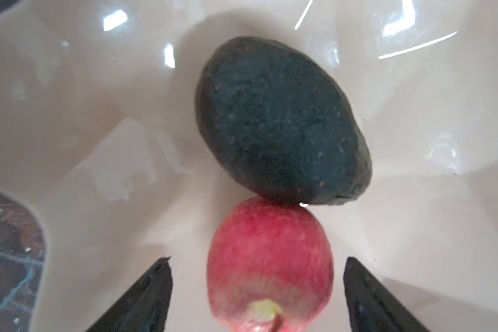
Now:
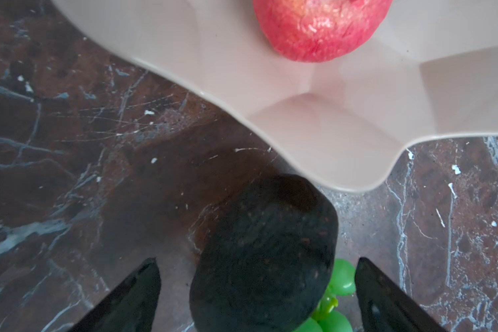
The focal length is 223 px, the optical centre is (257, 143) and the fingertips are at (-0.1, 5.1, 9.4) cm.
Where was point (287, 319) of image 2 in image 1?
out of view
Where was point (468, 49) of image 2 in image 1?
[434, 287]
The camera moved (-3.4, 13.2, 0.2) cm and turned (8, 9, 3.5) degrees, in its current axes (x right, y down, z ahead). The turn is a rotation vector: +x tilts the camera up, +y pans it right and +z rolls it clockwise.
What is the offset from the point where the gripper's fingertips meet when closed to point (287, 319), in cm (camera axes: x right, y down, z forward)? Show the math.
Match in image 1: out of view, so can't triangulate
Depth ≈ 9.0 cm
Right of the camera ≈ 1.2 cm
Down from the camera ≈ 6.7 cm
From the fingertips = (right, down, depth) - fingertips = (1.2, 6.7, 9.0) - (-0.1, 5.1, 9.4) = (1.3, 1.6, -0.4) cm
Would the fingertips close on that exact spot? maybe
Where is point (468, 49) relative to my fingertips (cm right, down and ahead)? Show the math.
Match in image 1: (434, 287)
Lens distortion: small
Corrected for the turn = (434, 287) rotated by (-8, -9, -3.5) degrees = (405, 305)
Parallax in y = 305 - 49 = 256 px
Pixels from centre = 305 - 143 = 162 px
Depth = (focal length · move down - pixels from centre · move ahead) / parallax = (223 · 13.2 - 162 · 0.2) / 256 = (2943.6 - 32.4) / 256 = 2911.2 / 256 = 11.4 cm
Right of the camera ≈ 10.8 cm
Down from the camera ≈ -4.5 cm
From the fingertips = (right, down, depth) - fingertips = (10.8, -4.5, 11.4) - (-0.1, 5.1, 9.4) = (10.9, -9.6, 2.0) cm
Would the fingertips close on that exact spot? no
